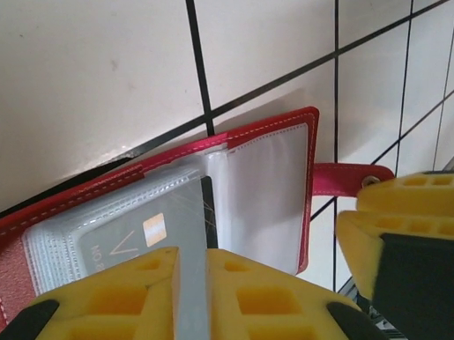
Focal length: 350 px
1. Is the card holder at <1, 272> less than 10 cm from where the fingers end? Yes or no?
Yes
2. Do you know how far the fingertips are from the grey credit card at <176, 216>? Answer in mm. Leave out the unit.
37
